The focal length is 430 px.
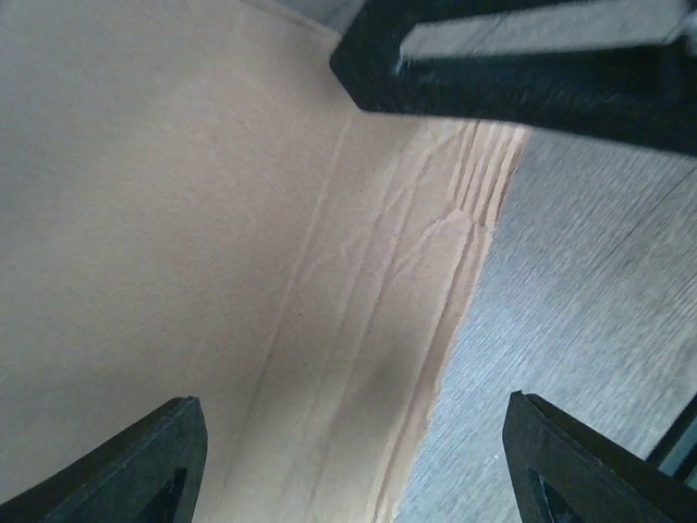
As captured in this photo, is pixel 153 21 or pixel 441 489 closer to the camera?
pixel 153 21

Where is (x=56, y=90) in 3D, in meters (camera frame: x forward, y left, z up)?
(0.105, 0.074, 0.043)

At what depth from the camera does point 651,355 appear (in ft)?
0.672

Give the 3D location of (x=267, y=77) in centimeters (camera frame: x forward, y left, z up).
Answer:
(11.3, 2.3, 5.0)

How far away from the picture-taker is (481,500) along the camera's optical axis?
0.617ft

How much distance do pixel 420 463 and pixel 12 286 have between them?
6.25 inches

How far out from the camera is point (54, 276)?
0.105 m

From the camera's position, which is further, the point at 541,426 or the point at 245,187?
the point at 245,187

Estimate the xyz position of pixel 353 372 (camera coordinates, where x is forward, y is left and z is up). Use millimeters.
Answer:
(119, 0, -30)

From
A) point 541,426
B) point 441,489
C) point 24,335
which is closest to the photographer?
point 541,426

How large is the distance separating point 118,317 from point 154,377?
0.018 m

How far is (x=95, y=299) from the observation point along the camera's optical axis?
106 millimetres

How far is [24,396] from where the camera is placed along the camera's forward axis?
0.104m

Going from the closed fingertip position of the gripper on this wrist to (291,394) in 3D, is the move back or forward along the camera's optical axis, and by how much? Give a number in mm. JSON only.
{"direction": "forward", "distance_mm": 20}

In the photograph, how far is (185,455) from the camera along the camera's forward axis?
0.278 ft

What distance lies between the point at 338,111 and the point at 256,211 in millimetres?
35

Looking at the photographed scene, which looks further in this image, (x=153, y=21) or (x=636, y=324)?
(x=636, y=324)

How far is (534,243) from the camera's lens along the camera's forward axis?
0.190m

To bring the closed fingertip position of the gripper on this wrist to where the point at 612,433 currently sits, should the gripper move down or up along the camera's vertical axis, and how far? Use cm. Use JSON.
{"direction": "down", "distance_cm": 4.5}

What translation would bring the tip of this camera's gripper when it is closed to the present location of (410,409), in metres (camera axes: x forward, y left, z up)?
(0.027, -0.016, -0.007)

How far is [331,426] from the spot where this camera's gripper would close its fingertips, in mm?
26

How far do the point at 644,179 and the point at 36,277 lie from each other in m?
0.242

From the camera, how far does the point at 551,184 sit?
0.627 ft

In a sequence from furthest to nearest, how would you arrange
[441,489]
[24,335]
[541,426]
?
[441,489] > [24,335] > [541,426]

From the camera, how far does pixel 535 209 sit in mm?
190
